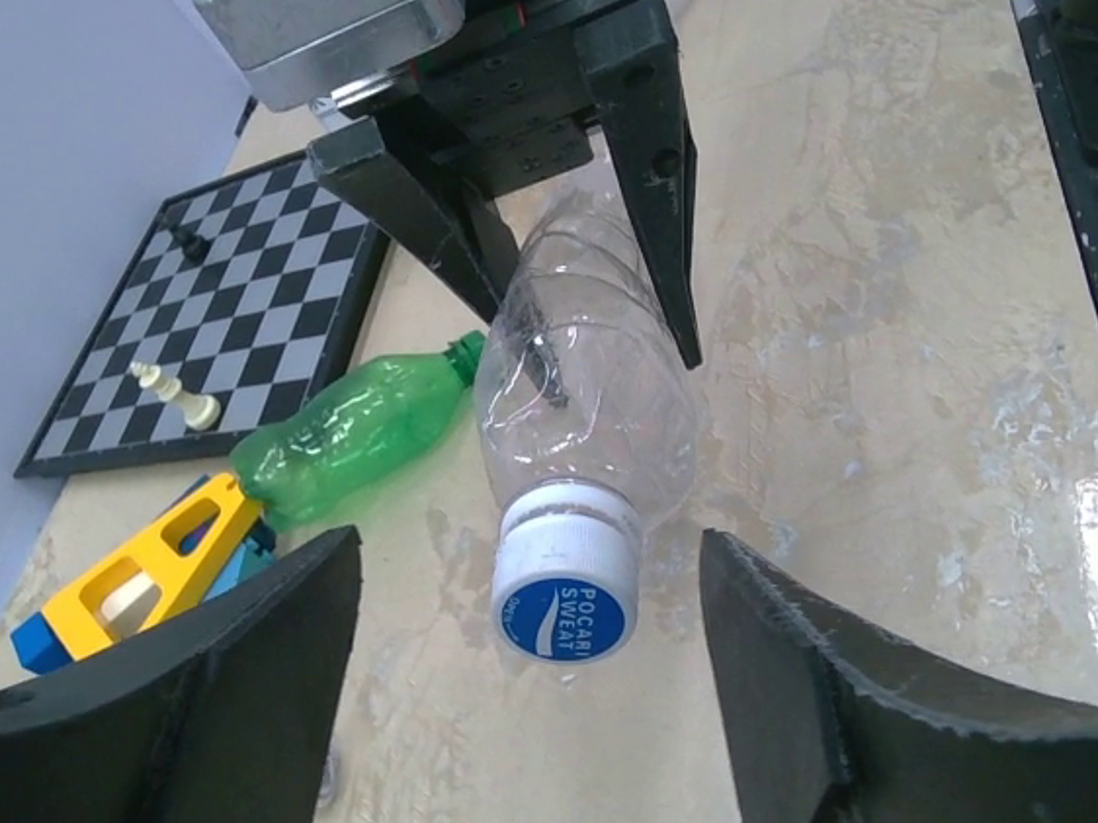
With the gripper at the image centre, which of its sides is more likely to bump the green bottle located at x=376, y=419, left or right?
Left

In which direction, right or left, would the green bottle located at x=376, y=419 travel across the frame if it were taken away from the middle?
Left

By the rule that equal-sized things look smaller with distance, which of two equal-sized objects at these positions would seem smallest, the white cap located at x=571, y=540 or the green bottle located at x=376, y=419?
The green bottle

